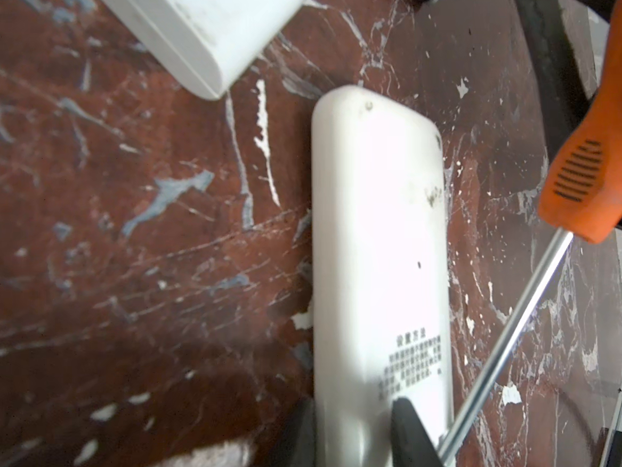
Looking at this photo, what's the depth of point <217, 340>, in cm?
8.7 cm.
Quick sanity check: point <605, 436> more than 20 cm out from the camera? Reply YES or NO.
YES.
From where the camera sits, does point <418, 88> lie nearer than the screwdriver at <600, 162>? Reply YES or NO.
NO.
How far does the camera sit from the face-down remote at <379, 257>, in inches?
3.8 in.
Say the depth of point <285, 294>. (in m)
0.100 m.
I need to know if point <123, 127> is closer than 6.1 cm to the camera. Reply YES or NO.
NO.
